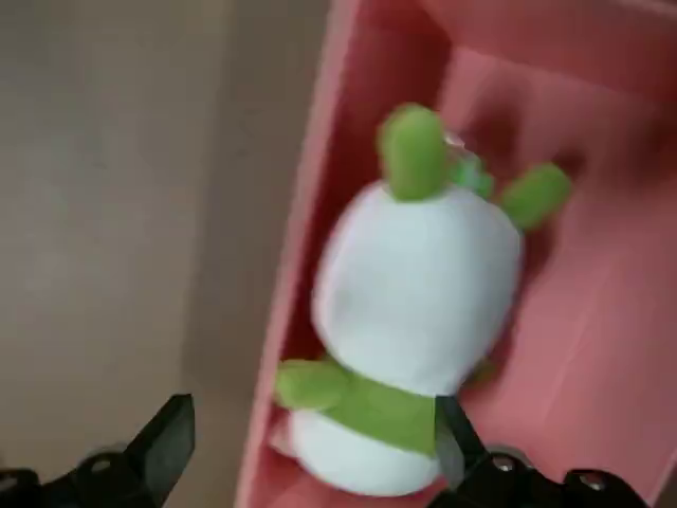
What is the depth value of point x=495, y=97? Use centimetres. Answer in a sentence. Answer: Point x=495, y=97 is at a depth of 27.2 cm.
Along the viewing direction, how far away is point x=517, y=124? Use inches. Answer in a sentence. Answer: Looking through the camera, point x=517, y=124 is about 10.9 in away.
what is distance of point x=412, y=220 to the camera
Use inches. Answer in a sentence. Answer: Seen from the camera, point x=412, y=220 lies at a depth of 7.1 in.
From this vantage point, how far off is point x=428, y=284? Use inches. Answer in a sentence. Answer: The distance from the camera to point x=428, y=284 is 7.4 in.
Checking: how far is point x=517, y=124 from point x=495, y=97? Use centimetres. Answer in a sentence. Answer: The distance of point x=517, y=124 from point x=495, y=97 is about 2.4 cm.
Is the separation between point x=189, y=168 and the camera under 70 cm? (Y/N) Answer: Y
